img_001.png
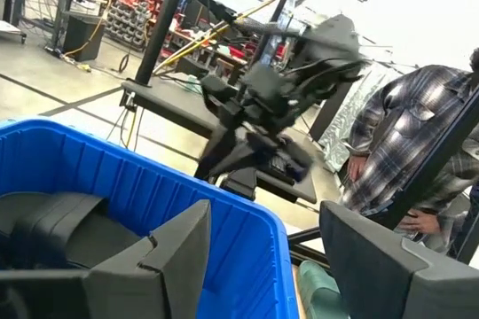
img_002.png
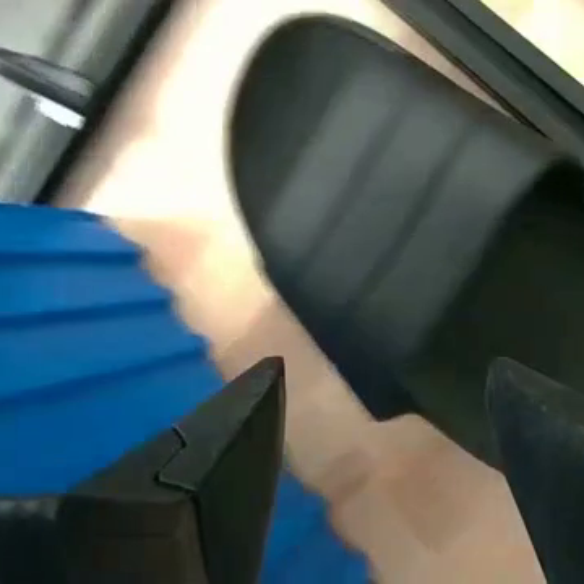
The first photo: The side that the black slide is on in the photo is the left.
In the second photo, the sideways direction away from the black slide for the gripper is left.
